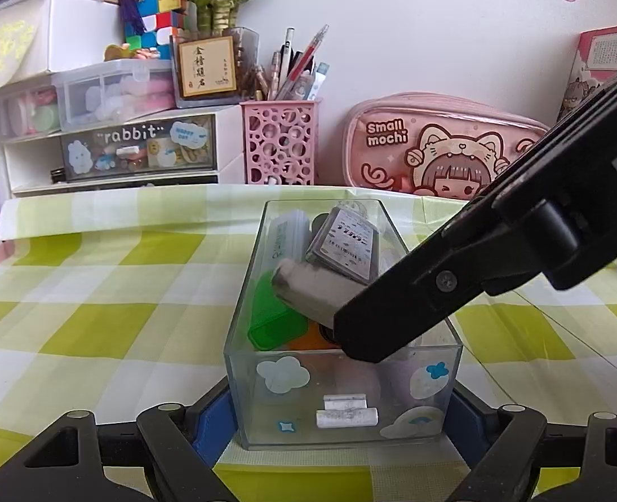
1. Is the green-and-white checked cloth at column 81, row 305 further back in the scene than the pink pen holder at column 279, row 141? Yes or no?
No
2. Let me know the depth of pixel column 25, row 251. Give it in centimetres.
32.0 cm, roughly.
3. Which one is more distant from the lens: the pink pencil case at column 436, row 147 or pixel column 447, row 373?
the pink pencil case at column 436, row 147
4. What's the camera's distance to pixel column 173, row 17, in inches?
14.7 in.
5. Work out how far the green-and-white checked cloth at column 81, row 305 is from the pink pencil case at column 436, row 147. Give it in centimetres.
Estimated: 32.4 cm.
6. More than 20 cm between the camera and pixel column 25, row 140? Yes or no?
Yes
